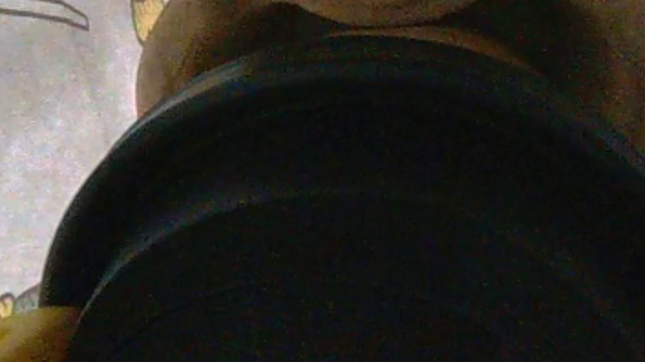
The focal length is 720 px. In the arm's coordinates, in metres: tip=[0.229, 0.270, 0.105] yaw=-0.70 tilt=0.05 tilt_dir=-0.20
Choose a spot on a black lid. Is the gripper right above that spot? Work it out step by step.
Black lid: at (368, 269)
Spot straight below the gripper: (428, 340)
Gap right in the image: about -0.006 m
Gap up in the image: about 0.021 m
Image right, in the arm's axes = (cos(yaw), sin(yaw)) = (cos(-0.70), sin(-0.70)) = (0.765, -0.644)
Image up, in the arm's axes = (-sin(yaw), cos(yaw)) = (0.644, 0.765)
Move = gap right * image right + gap up * image up = -0.006 * (0.765, -0.644) + 0.021 * (0.644, 0.765) = (0.009, 0.020) m
Target = tip + move = (0.229, 0.270) + (0.009, 0.020) = (0.238, 0.290) m
Length of the move = sqrt(0.009^2 + 0.020^2) = 0.022 m
Lined up (within 0.02 m)? 0.022 >= 0.02, so no
